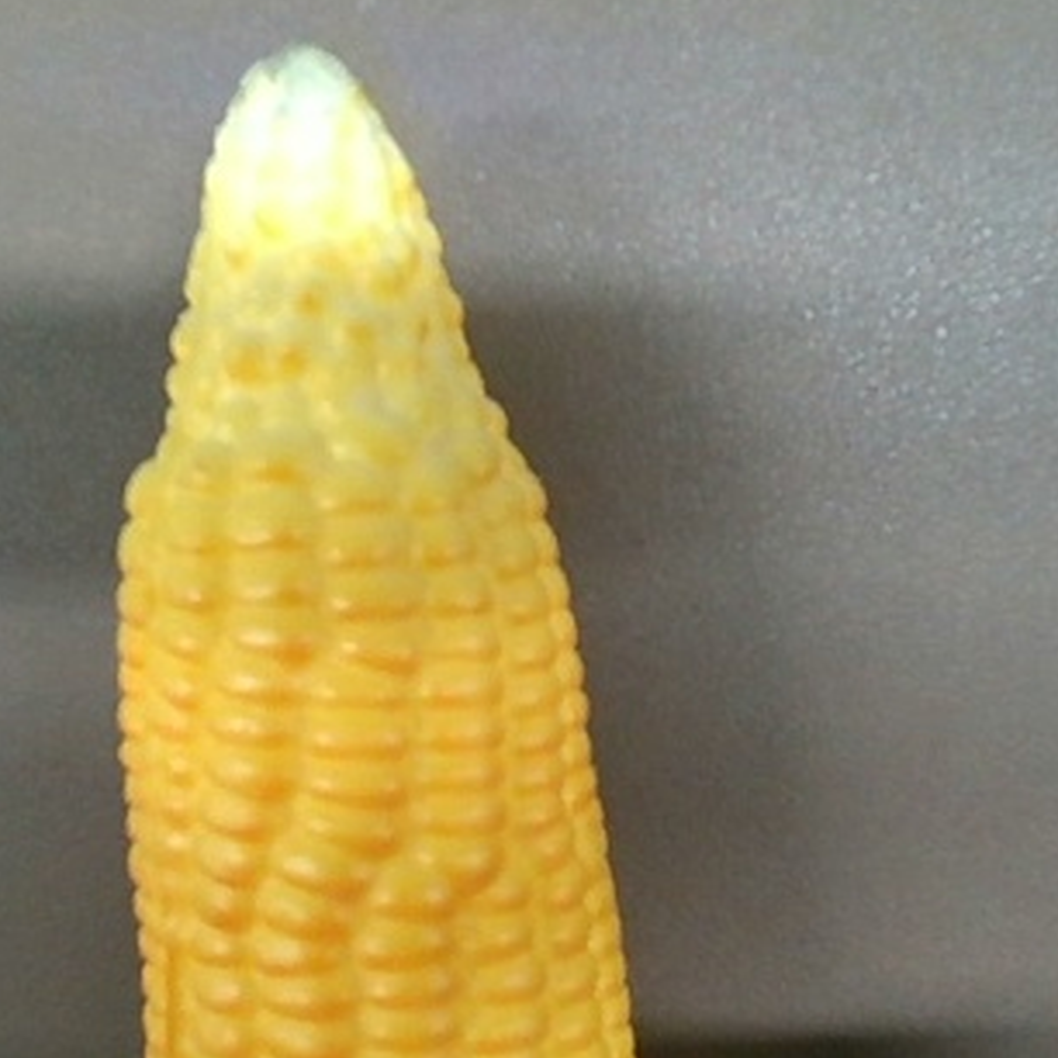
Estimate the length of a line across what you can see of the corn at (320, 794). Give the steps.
Real size ≈ 4.1 cm
Opposite edges: (127, 815), (592, 766)
Apparent size = sqrt((592 - 127)^2 + (815 - 766)^2) = 468 px
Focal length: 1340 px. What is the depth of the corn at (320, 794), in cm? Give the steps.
Depth = focal length * real size / apparent size = 1340 * 4.1 / 468 = 11.7 cm
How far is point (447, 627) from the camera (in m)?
0.109
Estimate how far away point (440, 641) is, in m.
0.109
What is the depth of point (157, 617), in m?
0.111
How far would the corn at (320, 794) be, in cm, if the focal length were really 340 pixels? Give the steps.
Depth = focal length * real size / apparent size = 340 * 4.1 / 468 = 3.0 cm
